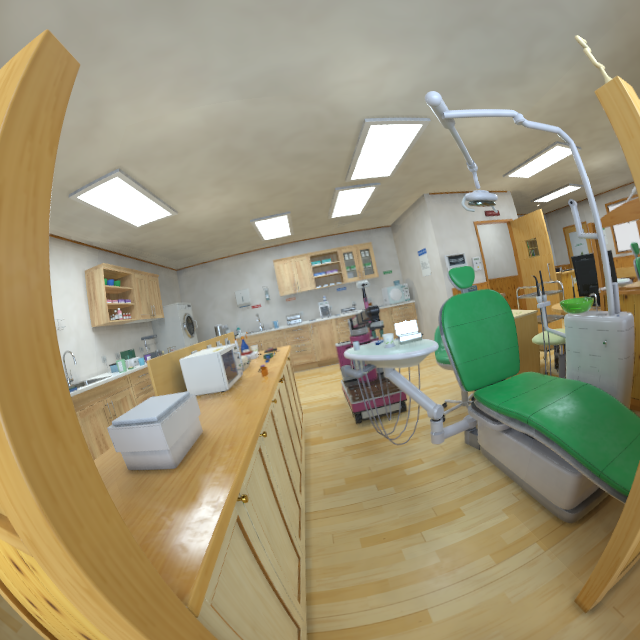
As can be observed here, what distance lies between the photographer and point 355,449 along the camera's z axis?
2.118m

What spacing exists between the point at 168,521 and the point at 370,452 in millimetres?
1871

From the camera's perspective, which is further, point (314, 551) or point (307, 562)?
point (314, 551)

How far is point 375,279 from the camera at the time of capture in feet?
19.481

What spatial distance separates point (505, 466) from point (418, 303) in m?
4.313

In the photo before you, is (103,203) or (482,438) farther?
(103,203)

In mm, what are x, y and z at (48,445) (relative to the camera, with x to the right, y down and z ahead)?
(-217, 100, 140)

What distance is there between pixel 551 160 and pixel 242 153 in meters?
3.927

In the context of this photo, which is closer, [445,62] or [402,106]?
[445,62]

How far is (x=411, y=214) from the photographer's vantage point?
467.7 cm

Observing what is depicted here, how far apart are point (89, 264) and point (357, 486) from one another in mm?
3863

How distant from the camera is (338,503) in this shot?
58.17 inches

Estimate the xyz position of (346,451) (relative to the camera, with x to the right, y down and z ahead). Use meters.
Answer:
(0.211, 1.048, 2.116)

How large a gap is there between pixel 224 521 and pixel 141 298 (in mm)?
4055

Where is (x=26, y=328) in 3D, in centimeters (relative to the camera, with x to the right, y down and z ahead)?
(-23.7, 0.7, 14.4)

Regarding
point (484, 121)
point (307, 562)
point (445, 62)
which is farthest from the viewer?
point (484, 121)

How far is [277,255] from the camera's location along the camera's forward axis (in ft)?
19.089

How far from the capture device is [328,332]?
5362 millimetres

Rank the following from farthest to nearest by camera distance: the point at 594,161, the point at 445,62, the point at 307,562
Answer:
the point at 594,161, the point at 445,62, the point at 307,562

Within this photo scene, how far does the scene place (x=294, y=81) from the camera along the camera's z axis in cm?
134.7

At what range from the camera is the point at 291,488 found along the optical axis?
4.205 feet

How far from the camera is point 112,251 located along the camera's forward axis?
3349 mm

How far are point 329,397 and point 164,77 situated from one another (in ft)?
11.787
